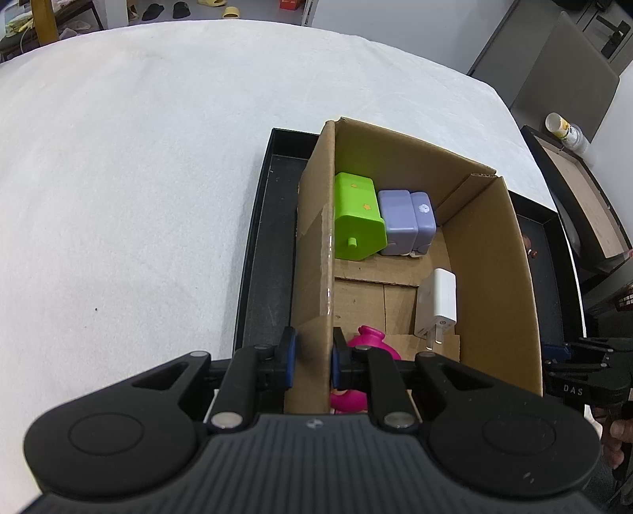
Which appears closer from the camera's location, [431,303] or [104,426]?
[104,426]

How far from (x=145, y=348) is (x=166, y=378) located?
14.5cm

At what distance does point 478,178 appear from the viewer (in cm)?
21.0

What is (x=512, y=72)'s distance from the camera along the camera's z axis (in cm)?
68.7

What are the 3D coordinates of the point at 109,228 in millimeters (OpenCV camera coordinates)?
(-186, -32, 219)

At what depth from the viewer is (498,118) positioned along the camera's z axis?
0.467m

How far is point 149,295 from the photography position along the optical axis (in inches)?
8.11

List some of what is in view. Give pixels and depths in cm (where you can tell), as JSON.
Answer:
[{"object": "black tray", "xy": [261, 253], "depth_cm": 23.9}, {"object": "white charger", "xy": [436, 307], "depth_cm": 20.7}, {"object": "green block toy", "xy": [357, 218], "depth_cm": 20.2}, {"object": "white cloth table", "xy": [139, 178], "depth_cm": 24.6}, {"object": "bottle", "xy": [563, 133]}, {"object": "purple block toy", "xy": [407, 222], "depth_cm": 22.5}]

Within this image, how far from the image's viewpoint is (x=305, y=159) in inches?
11.43

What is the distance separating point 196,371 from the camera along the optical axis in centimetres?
7.7

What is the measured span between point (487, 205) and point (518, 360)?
0.130 metres

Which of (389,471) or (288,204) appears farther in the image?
(288,204)

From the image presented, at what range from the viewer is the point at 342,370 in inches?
3.94

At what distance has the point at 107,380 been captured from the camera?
6.69 inches

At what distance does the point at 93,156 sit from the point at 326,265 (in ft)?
0.987

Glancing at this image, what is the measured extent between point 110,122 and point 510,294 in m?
0.452

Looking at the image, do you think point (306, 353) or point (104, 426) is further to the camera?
point (306, 353)

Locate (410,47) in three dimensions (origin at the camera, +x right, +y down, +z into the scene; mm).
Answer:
(513, -1171, 1216)
